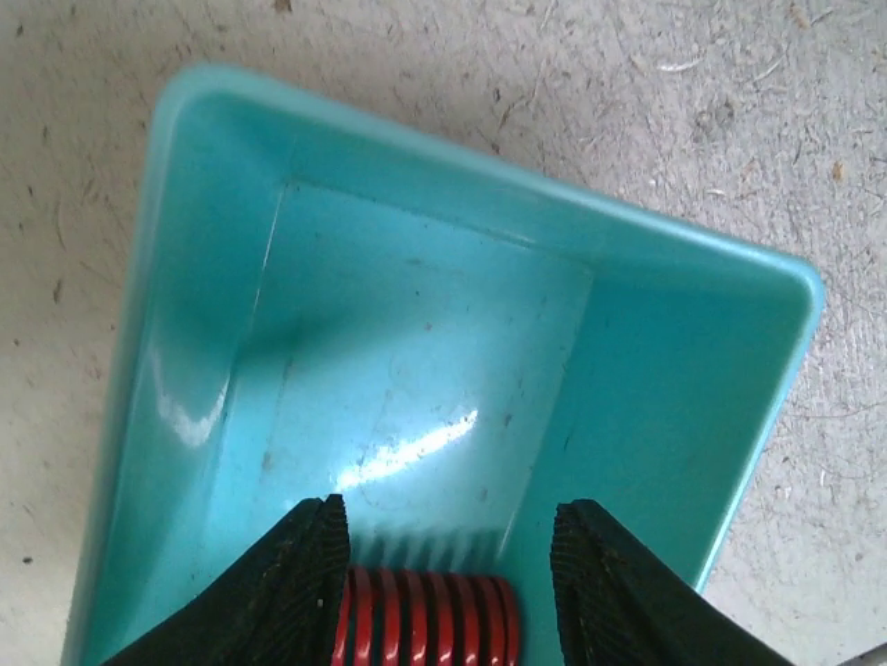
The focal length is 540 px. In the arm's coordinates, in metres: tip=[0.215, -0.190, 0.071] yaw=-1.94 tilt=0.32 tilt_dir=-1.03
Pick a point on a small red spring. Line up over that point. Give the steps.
Small red spring: pixel (410, 618)
Going straight down, the gripper lands at: (414, 416)
Error right in the picture ~ -0.005 m
Error up in the picture ~ -0.047 m
Picture right, in the arm's axes = (cos(yaw), sin(yaw)) = (cos(-1.94), sin(-1.94)) = (-0.361, -0.933)
Picture up, in the arm's axes = (-sin(yaw), cos(yaw)) = (0.933, -0.361)
Move = error right * picture right + error up * picture up = -0.005 * (-0.361, -0.933) + (-0.047) * (0.933, -0.361) = (-0.042, 0.022) m
Target = tip + move = (0.215, -0.190) + (-0.042, 0.022) = (0.173, -0.168) m
Length of the move = sqrt((-0.042)**2 + 0.022**2) = 0.047 m
Already lined up (within 0.02 m)? 0.047 >= 0.02, so no
